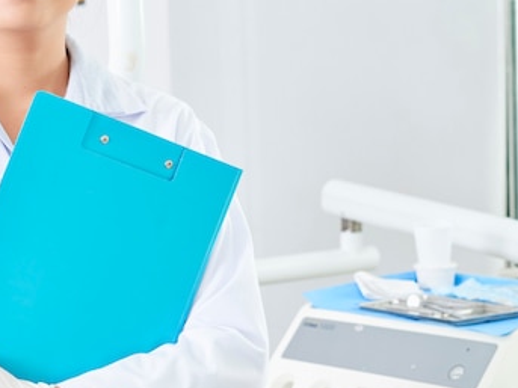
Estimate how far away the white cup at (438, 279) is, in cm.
228.5
